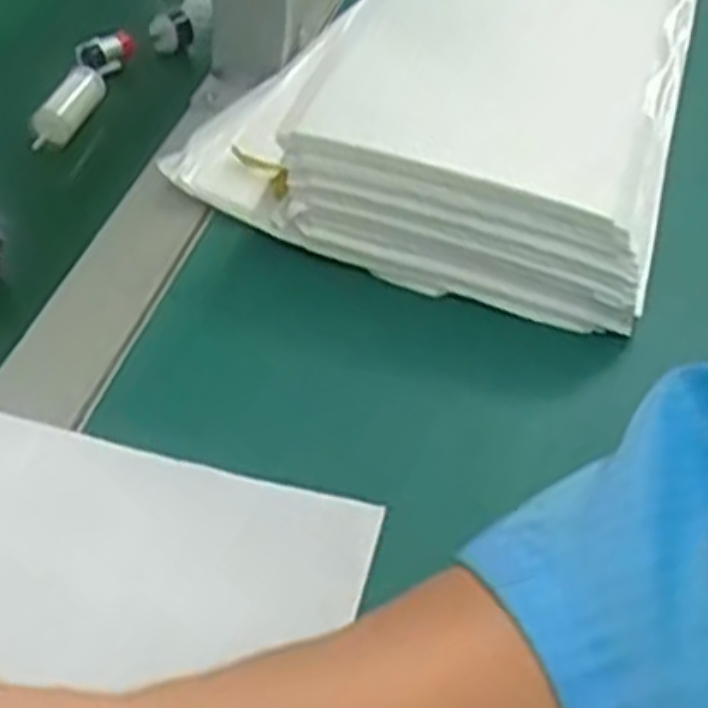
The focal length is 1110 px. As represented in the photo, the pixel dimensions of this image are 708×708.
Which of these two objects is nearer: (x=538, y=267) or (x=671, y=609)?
(x=671, y=609)

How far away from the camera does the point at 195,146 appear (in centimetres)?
51.1

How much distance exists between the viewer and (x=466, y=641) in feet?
0.82

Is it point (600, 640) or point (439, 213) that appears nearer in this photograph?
point (600, 640)

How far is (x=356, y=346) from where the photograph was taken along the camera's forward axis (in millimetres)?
455

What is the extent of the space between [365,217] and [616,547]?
227mm

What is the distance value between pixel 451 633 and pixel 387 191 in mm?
242

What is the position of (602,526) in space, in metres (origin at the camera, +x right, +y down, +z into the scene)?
(0.060, 0.042, 0.275)

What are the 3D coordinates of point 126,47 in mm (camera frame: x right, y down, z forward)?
(-123, -166, 585)

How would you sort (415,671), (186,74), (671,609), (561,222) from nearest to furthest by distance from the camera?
(415,671), (671,609), (561,222), (186,74)

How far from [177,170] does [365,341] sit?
0.12m

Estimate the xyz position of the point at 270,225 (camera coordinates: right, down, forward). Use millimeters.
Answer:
(-37, -56, 483)

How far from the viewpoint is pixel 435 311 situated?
1.552 ft

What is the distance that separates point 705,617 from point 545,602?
0.04 meters

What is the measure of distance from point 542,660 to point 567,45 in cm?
60.8

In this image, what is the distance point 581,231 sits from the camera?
0.45m

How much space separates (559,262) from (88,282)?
19.7 centimetres

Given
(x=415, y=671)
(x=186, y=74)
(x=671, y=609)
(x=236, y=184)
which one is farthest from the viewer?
(x=186, y=74)

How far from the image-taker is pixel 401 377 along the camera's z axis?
17.85 inches

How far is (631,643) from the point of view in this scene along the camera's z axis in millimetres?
259

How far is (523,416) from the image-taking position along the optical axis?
455 millimetres

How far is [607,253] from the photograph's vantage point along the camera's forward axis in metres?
0.45
